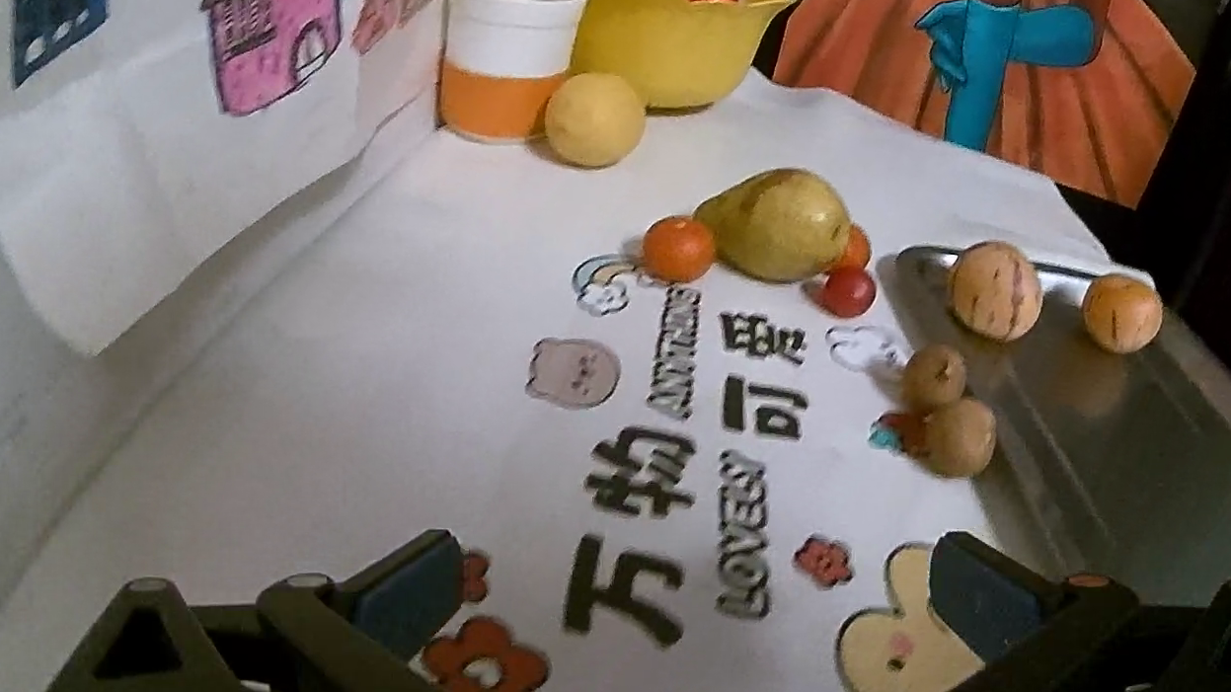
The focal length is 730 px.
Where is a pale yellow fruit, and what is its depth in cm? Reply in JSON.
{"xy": [593, 118], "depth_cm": 38.8}
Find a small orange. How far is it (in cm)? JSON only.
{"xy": [676, 248], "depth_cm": 31.7}
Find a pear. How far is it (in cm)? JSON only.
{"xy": [780, 225], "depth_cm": 31.8}
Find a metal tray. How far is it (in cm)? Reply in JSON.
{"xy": [1142, 470], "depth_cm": 28.3}
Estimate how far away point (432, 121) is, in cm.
40.9
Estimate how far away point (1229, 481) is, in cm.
28.6
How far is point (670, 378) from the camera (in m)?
0.273
